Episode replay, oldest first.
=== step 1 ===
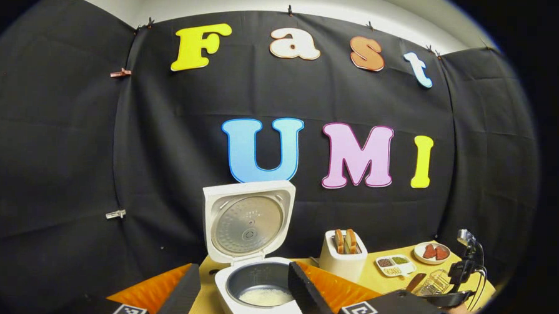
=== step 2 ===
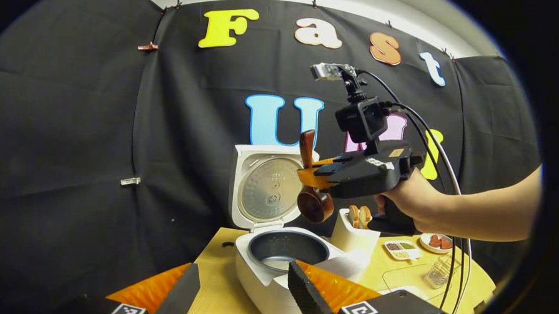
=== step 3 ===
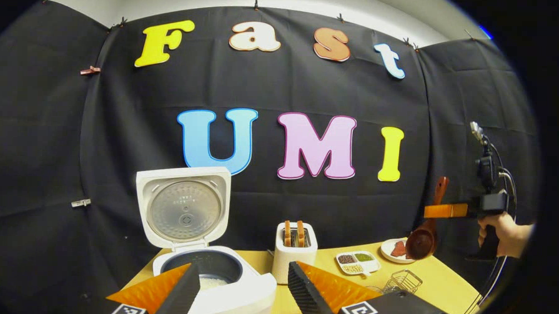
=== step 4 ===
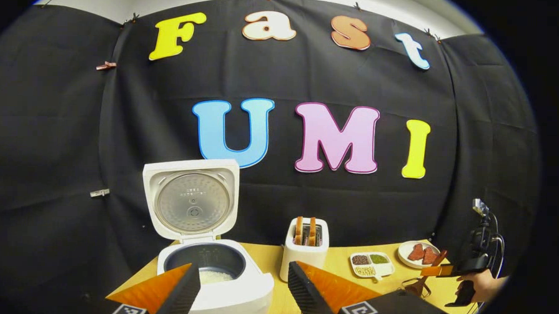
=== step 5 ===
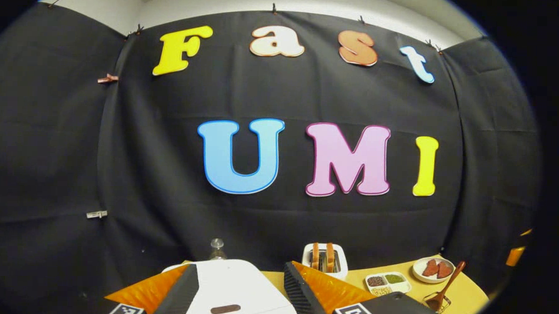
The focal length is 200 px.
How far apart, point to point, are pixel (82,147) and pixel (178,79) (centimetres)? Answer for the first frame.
Roughly 51.4 cm
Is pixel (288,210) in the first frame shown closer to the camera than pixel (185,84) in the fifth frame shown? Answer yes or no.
Yes
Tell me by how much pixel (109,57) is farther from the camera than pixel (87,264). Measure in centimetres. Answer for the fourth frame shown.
Roughly 17.3 cm
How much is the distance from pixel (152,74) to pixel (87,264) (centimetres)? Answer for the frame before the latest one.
Roughly 108.3 cm
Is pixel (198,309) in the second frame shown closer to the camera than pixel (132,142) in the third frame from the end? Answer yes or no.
Yes
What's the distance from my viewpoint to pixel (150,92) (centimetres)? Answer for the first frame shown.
Roughly 70.7 cm
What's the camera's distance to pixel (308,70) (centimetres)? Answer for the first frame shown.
Roughly 81.1 cm
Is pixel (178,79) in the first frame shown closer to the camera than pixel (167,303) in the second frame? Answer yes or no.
No
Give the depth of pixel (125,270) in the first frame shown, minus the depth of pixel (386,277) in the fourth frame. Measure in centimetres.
8.7 cm
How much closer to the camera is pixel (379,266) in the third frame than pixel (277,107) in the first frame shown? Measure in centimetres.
23.4 cm
